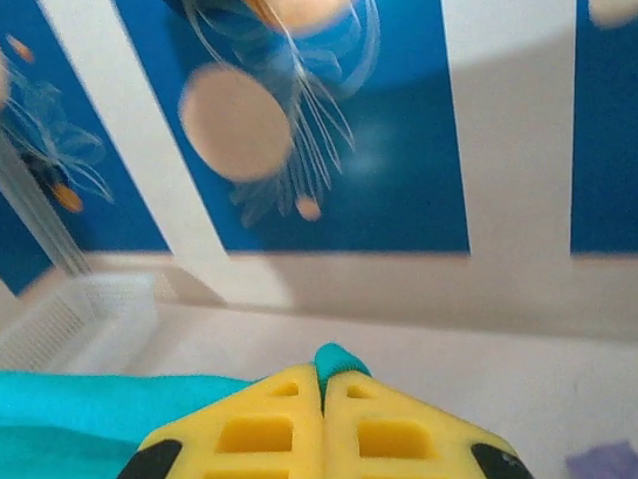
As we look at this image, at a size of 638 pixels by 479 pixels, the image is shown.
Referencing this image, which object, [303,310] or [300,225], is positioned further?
[303,310]

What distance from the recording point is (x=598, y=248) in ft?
1.874

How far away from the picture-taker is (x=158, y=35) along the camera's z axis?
601 mm

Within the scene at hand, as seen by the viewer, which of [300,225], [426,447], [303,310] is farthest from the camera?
[303,310]

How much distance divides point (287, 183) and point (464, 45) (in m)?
0.306

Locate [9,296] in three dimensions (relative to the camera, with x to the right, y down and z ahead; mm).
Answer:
(-590, 109, 874)

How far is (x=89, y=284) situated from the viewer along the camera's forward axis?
0.939 metres

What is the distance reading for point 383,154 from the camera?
0.595 meters

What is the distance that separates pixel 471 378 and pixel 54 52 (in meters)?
0.770

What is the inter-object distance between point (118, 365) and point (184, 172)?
14.10 inches

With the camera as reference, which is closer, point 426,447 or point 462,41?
point 426,447

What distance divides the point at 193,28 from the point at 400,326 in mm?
530

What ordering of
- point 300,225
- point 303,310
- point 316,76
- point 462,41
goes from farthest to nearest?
point 303,310
point 300,225
point 316,76
point 462,41

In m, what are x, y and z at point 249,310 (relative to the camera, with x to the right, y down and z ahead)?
(-0.131, 0.135, 0.876)

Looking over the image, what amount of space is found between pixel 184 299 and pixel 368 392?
0.914 metres

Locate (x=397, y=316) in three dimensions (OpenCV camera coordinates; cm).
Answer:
(12.9, 12.7, 76.2)

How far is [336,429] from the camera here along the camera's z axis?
0.068 metres

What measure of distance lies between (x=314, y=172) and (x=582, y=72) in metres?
0.343

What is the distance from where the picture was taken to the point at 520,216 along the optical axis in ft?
1.908

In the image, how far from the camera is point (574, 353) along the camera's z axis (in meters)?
0.621

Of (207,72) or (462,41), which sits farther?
(207,72)

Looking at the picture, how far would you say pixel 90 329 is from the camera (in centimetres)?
95.7

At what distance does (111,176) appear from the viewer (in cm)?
80.0
